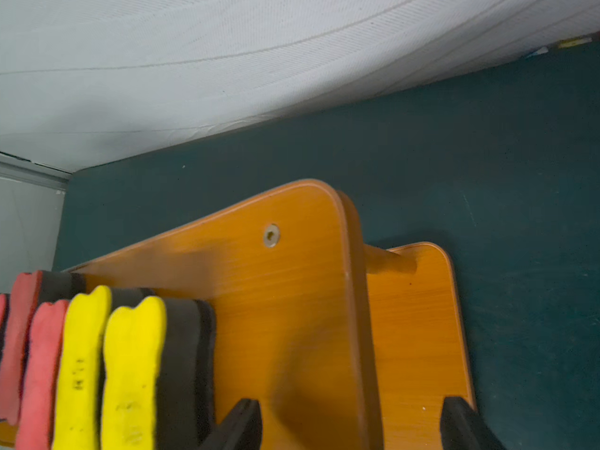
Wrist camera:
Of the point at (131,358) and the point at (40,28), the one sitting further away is the point at (40,28).
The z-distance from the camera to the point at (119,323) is 5 inches.
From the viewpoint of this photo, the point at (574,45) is 8 inches away.
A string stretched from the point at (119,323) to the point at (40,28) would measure 12 inches.
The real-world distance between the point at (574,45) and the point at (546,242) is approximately 5 inches.
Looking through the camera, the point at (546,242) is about 7 inches away.
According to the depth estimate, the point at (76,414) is 5 inches from the camera.
